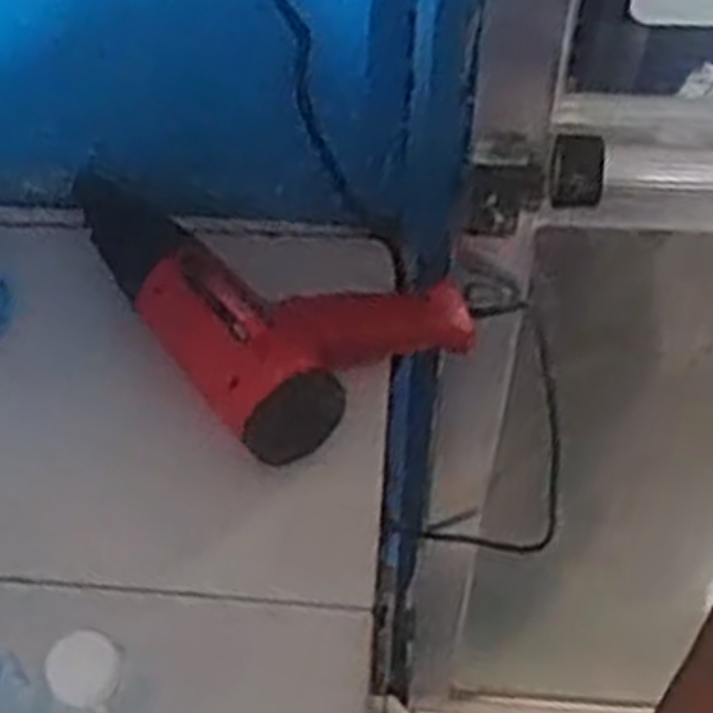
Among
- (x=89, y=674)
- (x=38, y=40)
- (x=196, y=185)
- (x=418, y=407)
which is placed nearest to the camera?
(x=89, y=674)

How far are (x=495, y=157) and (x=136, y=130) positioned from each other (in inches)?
11.70

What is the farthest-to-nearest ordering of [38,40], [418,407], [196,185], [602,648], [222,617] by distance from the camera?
1. [602,648]
2. [418,407]
3. [196,185]
4. [38,40]
5. [222,617]

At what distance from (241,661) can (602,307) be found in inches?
53.85

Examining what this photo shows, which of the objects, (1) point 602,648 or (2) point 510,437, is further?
(1) point 602,648

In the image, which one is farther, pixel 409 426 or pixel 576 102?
pixel 409 426

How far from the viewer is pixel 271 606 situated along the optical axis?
79.8cm

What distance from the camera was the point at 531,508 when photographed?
1.320 metres

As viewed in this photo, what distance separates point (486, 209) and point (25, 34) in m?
0.345

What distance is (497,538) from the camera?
1.301 m

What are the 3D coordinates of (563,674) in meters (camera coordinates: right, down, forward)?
(0.259, 0.400, 1.637)

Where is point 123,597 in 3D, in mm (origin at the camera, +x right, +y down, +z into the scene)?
(-147, 152, 799)

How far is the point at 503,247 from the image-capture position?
90.3cm

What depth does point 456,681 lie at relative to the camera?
1.628m

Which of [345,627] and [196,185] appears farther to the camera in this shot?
[196,185]

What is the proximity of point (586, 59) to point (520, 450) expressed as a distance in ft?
1.588

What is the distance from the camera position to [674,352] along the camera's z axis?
217.9 centimetres

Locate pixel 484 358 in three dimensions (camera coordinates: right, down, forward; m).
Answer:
(0.117, 0.002, 1.206)

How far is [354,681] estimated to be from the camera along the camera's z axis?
81.0cm

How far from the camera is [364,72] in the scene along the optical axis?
853mm

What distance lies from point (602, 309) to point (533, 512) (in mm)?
814

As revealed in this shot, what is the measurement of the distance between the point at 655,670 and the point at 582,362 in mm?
620

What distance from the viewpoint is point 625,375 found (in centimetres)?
217.9
